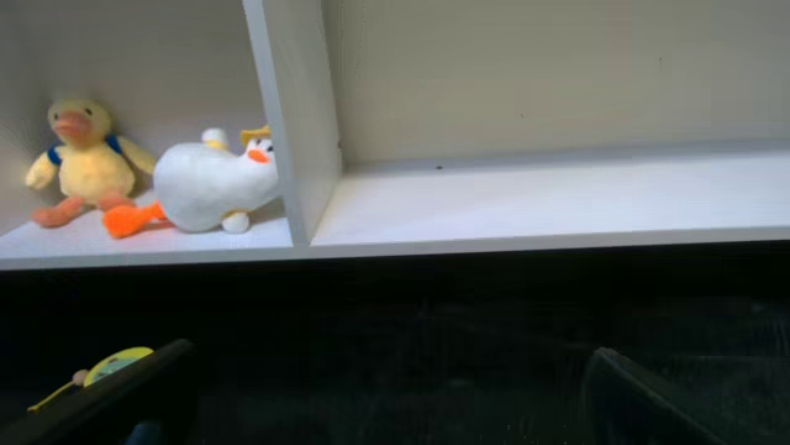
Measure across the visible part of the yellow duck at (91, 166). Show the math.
Physical size ≈ 11.2 cm
Opposite edges: (75, 216), (109, 115)
Size in the image = √((109 − 75)² + (216 − 115)²) = 107 px
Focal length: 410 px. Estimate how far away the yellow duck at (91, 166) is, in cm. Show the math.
Depth = focal length × physical size / size in the image = 410 × 11.2 / 107 = 42.9 cm
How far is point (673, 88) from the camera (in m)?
0.42
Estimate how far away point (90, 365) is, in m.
0.35
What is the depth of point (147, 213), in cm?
35.9
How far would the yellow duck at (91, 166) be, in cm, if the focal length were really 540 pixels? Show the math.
Depth = focal length × physical size / size in the image = 540 × 11.2 / 107 = 56.5 cm
